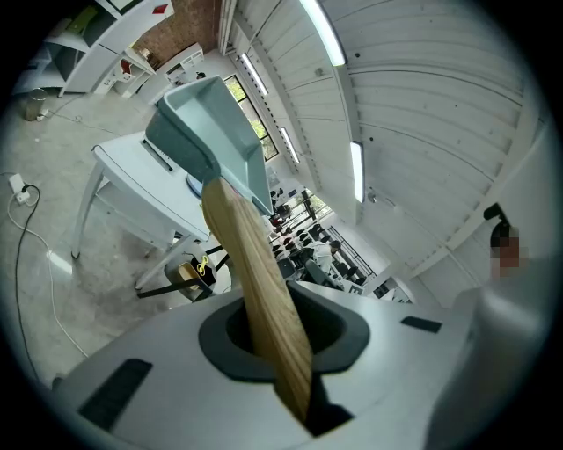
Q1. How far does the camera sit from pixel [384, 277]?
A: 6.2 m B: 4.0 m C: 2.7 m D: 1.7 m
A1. C

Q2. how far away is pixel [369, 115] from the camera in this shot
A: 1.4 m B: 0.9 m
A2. A

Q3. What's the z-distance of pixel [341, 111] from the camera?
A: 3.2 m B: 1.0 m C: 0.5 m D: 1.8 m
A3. D

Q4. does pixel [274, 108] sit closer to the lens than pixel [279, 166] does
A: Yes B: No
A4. A

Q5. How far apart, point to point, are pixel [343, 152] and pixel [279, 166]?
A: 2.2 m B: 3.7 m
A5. B

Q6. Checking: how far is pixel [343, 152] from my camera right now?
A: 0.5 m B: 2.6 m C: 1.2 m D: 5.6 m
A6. B

